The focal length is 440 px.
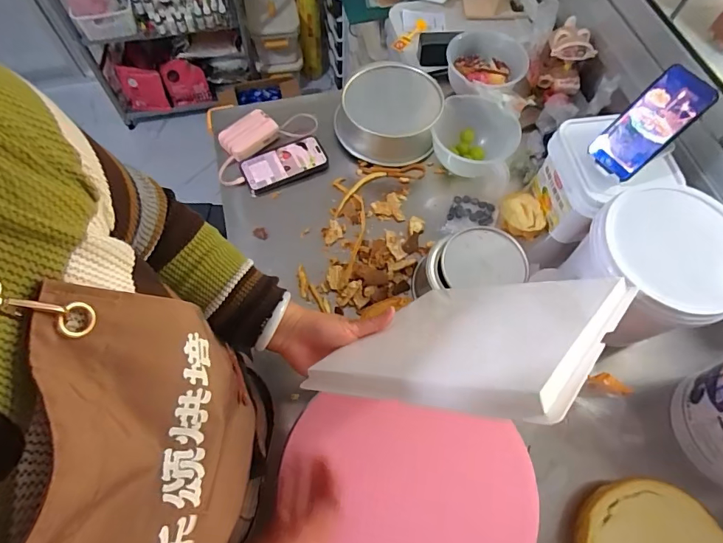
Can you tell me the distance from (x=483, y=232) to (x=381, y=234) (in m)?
0.179

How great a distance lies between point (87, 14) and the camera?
4.478ft

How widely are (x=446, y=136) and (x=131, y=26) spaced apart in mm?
1207

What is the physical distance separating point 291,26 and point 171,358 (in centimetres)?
163.9

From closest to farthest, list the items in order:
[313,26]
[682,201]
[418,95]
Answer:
[682,201]
[418,95]
[313,26]

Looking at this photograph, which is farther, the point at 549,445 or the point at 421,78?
the point at 421,78

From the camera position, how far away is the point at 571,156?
70.3cm

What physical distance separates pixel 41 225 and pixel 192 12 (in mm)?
1516

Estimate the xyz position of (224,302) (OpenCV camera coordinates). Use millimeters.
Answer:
(-149, 33, 478)

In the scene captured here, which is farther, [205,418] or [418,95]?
[418,95]

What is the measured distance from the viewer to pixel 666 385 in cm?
70.7

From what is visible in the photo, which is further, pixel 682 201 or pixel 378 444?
pixel 682 201

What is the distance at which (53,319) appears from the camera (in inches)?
9.99

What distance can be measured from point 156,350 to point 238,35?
166.8cm

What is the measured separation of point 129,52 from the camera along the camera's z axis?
1710mm

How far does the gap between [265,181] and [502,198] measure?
0.444 m

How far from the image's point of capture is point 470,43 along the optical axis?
890 mm

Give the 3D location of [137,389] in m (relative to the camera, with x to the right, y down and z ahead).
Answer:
(-0.150, 0.079, 0.294)

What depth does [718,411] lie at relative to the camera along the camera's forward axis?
0.580 metres

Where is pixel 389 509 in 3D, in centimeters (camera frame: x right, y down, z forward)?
(3.2, 26.6, 49.0)

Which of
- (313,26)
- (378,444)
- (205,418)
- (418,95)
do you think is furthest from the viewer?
(313,26)

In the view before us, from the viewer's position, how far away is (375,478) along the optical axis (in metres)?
0.503

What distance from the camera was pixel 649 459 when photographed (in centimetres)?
61.3
